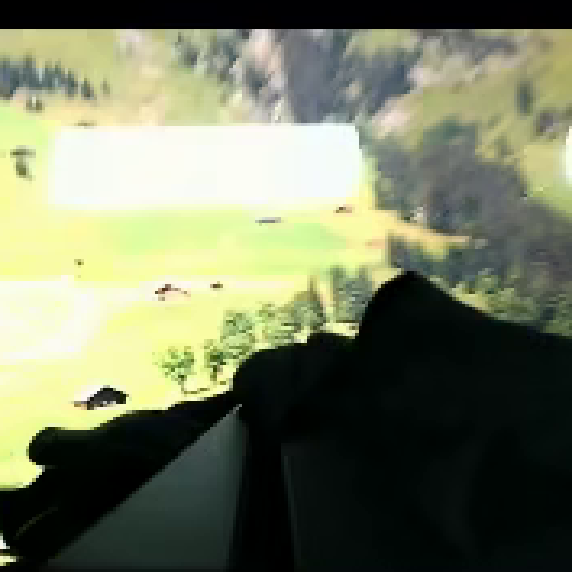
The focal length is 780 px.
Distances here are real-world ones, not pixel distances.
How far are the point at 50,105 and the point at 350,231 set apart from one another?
9.17 inches

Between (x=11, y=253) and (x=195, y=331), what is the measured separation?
5.21 inches

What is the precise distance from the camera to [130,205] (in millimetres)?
534

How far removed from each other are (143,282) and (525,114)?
0.34m

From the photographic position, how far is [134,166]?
1.772 feet

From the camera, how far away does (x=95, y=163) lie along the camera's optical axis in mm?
531

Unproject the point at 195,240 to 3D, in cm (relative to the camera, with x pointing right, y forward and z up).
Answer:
(-6.4, 54.5, 3.2)

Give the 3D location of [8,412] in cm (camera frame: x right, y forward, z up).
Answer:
(-17.6, 48.0, -8.0)

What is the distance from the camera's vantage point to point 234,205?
1.838ft

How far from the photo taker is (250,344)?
0.54 meters

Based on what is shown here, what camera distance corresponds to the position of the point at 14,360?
488mm

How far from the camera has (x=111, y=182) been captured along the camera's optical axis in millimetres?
532

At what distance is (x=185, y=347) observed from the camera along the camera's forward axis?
527 mm

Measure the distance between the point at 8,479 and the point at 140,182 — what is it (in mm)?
217

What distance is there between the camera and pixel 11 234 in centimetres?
50.3

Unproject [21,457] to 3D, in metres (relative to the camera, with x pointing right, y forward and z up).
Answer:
(-0.167, 0.478, -0.108)

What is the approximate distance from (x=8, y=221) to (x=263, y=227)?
0.18m

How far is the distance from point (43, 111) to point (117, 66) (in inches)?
2.50
